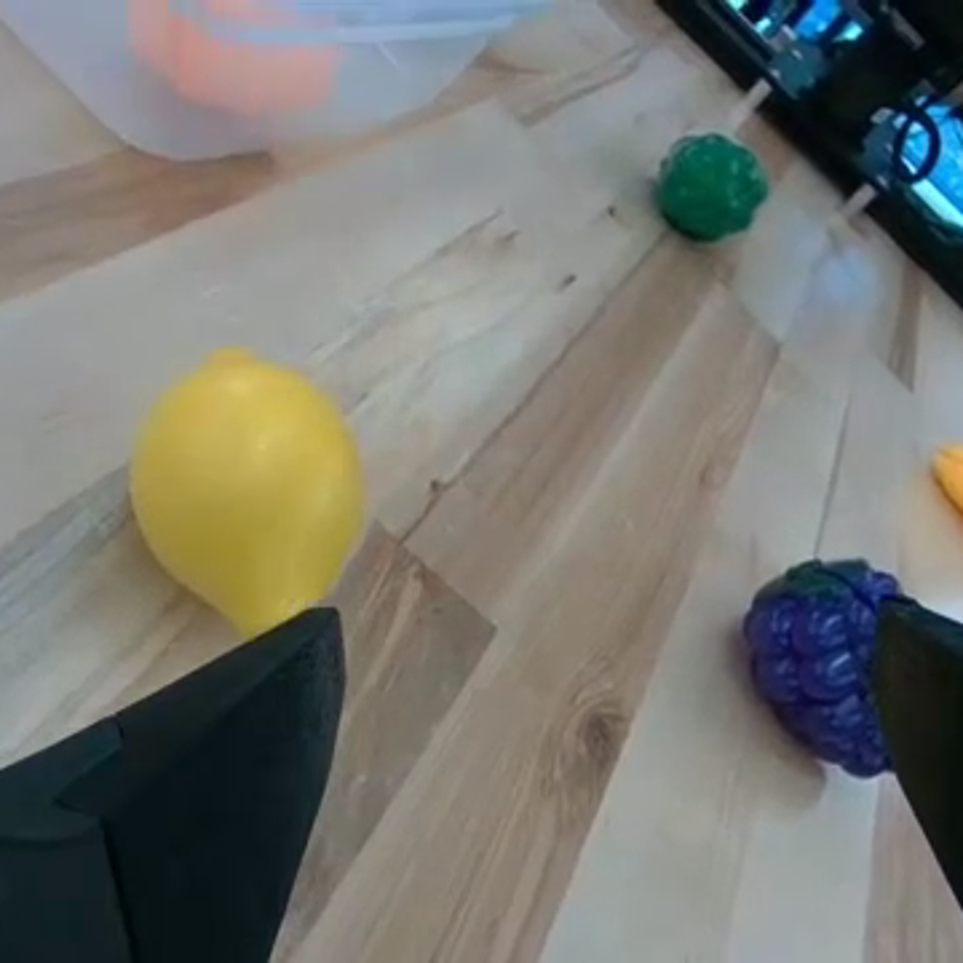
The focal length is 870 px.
offset to the lemon near column 247, row 488, gripper frame: left by 6 centimeters, up by 0 centimeters and forward by 5 centimeters
